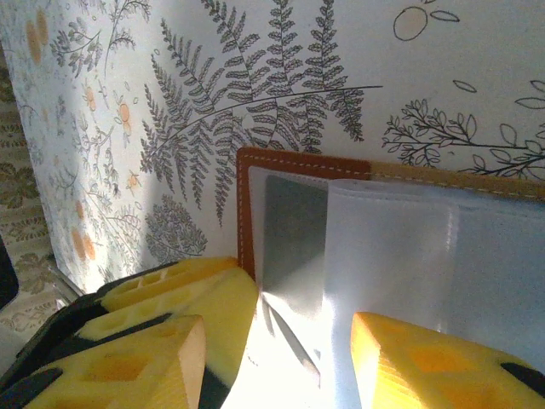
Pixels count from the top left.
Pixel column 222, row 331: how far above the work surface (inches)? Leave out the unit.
1.3
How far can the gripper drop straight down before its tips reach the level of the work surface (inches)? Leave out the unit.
1.3
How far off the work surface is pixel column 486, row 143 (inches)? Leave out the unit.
0.0
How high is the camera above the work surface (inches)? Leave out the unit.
3.6
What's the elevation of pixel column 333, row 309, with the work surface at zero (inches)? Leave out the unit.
0.6
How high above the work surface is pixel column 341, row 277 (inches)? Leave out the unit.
0.6
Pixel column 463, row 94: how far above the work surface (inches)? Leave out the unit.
0.0
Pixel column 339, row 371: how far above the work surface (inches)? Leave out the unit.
0.7
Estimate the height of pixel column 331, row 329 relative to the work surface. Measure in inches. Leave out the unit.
0.6
